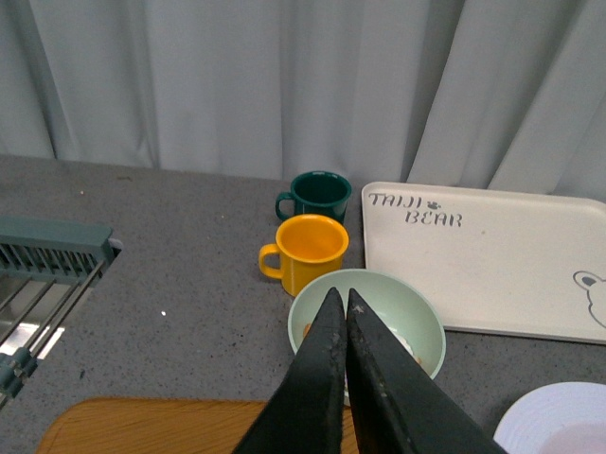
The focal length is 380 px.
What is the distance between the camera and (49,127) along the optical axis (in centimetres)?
61.8

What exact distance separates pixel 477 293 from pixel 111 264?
0.435m

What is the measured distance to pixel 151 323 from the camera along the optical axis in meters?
0.382

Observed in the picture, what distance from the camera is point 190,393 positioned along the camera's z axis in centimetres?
32.0

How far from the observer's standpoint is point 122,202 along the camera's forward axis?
0.556 m

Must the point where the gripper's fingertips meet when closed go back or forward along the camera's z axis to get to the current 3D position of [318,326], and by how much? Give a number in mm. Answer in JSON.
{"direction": "back", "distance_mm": 22}

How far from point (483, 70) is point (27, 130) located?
0.690 meters

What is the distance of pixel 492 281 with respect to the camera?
0.452m

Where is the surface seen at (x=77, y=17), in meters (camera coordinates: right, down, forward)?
(-0.293, -0.280, 0.487)

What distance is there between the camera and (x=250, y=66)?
50.8 centimetres

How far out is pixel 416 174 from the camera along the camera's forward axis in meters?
0.586

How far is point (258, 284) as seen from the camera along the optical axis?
1.419 ft

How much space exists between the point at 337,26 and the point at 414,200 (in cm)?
26.9

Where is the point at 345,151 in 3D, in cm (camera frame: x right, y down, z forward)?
(6.5, -12.3, 57.7)

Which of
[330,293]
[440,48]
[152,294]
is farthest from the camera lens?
[440,48]

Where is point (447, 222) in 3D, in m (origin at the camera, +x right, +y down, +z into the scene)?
(0.208, -0.014, 0.541)

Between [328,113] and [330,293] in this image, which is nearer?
[330,293]

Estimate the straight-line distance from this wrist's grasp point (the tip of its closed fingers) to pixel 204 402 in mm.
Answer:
261

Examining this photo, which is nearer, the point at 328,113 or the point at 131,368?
the point at 131,368

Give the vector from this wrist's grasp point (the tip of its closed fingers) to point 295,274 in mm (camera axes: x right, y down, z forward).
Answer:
(-17, 25, 284)

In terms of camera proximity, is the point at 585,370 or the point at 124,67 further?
the point at 124,67

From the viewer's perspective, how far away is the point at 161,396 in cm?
31.6

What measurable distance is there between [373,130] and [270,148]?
0.158 metres

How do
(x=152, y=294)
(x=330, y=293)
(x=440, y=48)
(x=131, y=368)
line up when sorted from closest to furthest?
(x=330, y=293), (x=131, y=368), (x=152, y=294), (x=440, y=48)

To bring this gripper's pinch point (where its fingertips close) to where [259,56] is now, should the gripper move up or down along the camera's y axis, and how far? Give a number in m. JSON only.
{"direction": "up", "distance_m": 0.252}

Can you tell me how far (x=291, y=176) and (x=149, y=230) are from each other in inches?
9.12

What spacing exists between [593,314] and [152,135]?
2.092 ft
